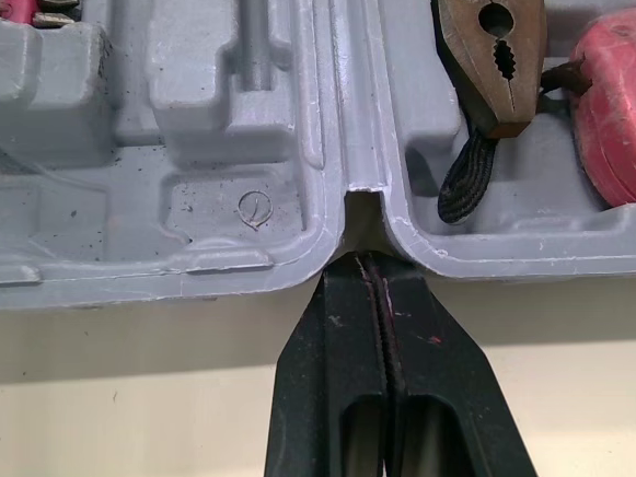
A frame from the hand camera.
the depth at pixel 110,15? A rough figure will do.

101 millimetres

How much distance separates the camera from the tape measure at 632,90? A rough figure will do.

89 millimetres

I need the actual distance from pixel 110,15 to the tape measure at 632,90, not the on-screen one. A rough figure will do.

120 millimetres

